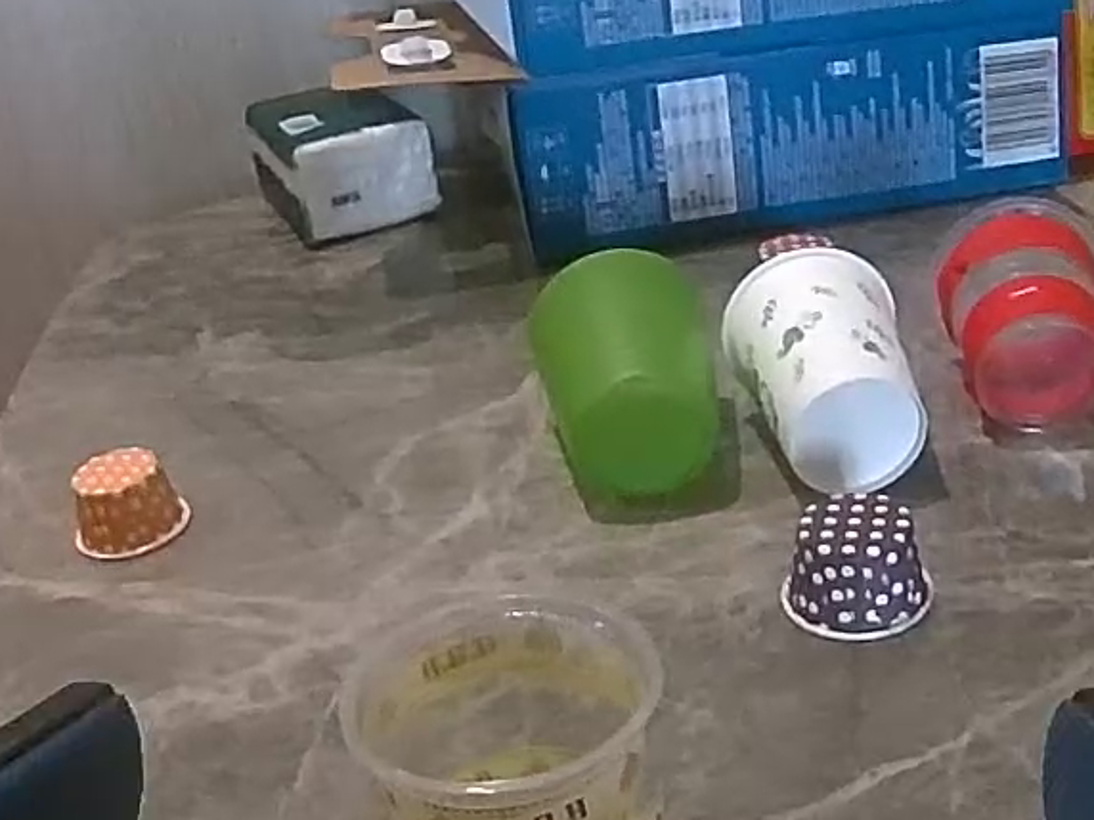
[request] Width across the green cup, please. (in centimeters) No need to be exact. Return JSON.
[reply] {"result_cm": 6}
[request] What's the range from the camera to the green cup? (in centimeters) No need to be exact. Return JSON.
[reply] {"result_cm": 53}
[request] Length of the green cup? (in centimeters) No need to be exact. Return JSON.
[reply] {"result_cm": 10}
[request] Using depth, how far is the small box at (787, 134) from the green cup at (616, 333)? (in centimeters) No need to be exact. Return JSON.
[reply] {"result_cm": 26}
